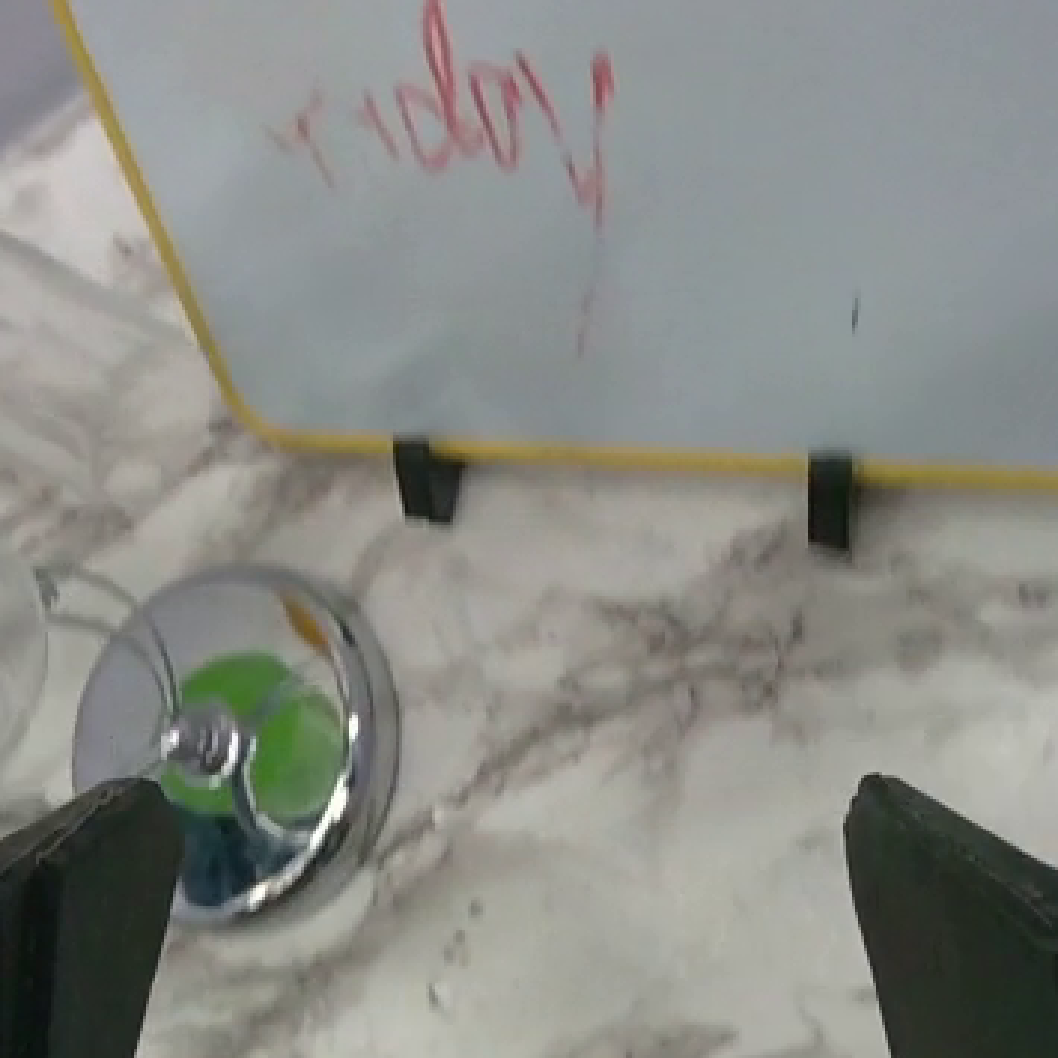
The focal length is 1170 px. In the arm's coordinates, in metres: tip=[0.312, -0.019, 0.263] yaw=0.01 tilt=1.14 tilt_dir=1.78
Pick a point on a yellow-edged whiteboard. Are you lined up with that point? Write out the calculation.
Yellow-edged whiteboard: pixel (931, 204)
Where the gripper would land if it went straight down: (851, 870)
Gap right in the image ≈ 0.050 m
Gap up in the image ≈ 0.166 m
Image right, in the arm's axes = (cos(yaw), sin(yaw)) = (cos(0.01), sin(0.01)) = (1.000, 0.010)
Image up, in the arm's axes = (-sin(yaw), cos(yaw)) = (-0.010, 1.000)
Move = gap right · image right + gap up · image up = 0.050 · (1.000, 0.010) + 0.166 · (-0.010, 1.000) = (0.048, 0.167) m
Target = tip + move = (0.312, -0.019) + (0.048, 0.167) = (0.360, 0.148) m
Length of the move = √(0.048² + 0.167²) = 0.174 m
Lined up (within 0.02 m)? 0.174 ≥ 0.02, so no
